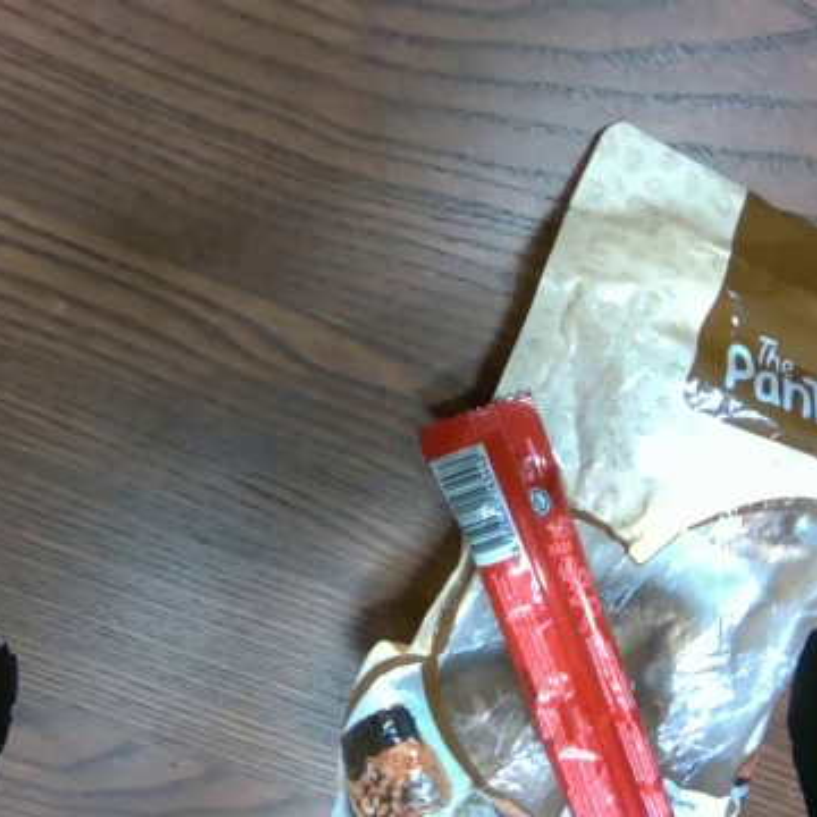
### Left or right of the claw is the red snack stick at pixel (489,450)?
right

### Is the target, the beige snack pouch at pixel (790,398), left or right of where the fingers are?
right

### how far ahead of the gripper tips is the beige snack pouch at pixel (790,398) along its axis
~10.4 cm

